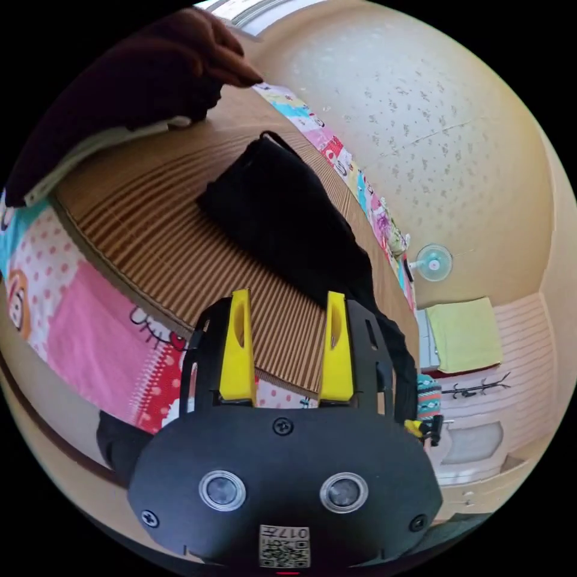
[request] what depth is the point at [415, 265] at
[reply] 1329 mm
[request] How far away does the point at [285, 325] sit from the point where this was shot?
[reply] 232 mm
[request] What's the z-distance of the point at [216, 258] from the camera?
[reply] 181 mm
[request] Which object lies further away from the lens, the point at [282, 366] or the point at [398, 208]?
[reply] The point at [398, 208]
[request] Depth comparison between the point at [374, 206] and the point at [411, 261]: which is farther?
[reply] The point at [411, 261]
